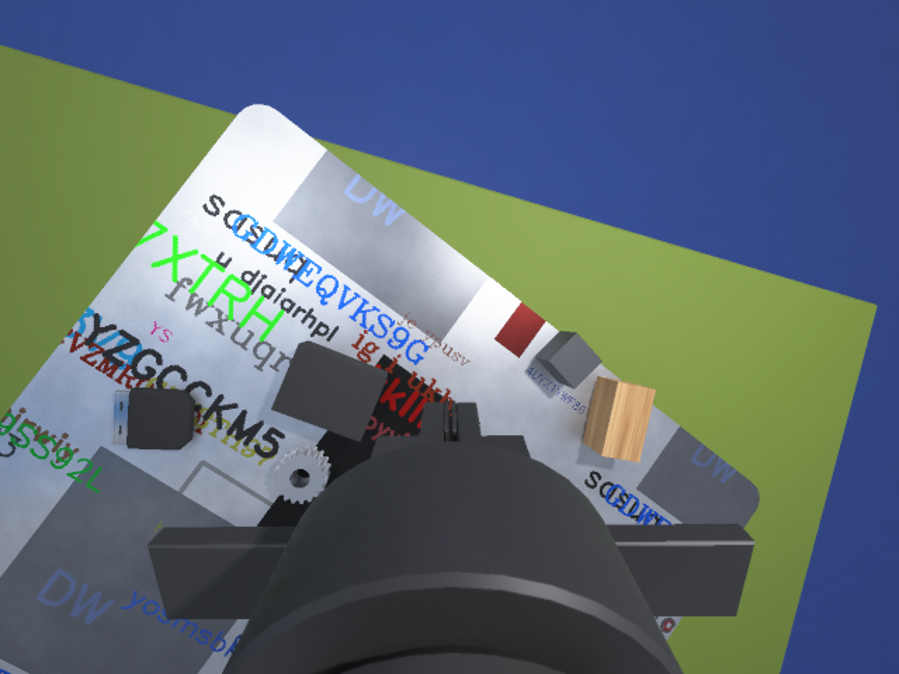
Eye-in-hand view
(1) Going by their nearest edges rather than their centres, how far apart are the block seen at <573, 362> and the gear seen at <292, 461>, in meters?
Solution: 0.160
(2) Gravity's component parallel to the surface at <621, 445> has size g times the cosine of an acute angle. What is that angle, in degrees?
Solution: 90
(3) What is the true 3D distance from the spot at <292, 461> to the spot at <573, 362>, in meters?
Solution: 0.192
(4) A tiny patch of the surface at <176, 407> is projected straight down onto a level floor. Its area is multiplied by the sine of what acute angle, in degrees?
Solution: 87
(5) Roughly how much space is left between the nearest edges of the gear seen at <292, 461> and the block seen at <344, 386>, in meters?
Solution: 0.022
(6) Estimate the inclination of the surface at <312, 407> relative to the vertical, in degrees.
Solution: 90
